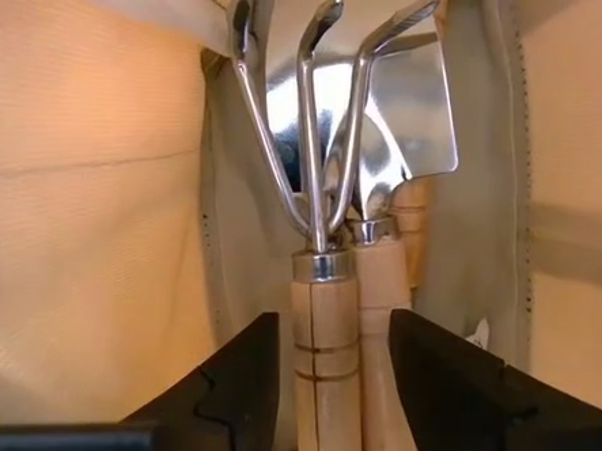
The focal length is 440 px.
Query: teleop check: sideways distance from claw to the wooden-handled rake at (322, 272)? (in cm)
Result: 0.3 centimetres to the left
